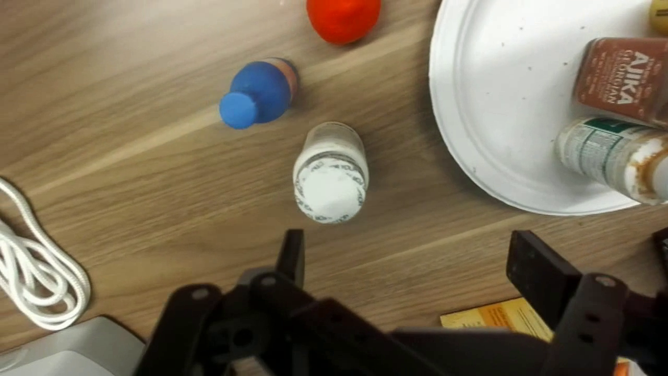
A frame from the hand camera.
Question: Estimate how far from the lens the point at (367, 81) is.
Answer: I'd estimate 26.9 centimeters.

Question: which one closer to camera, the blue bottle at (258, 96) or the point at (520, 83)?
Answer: The closer one is the blue bottle at (258, 96).

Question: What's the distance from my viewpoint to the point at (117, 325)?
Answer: Around 34.9 centimeters.

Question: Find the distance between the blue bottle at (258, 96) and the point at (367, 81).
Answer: Just about 11.0 centimeters.

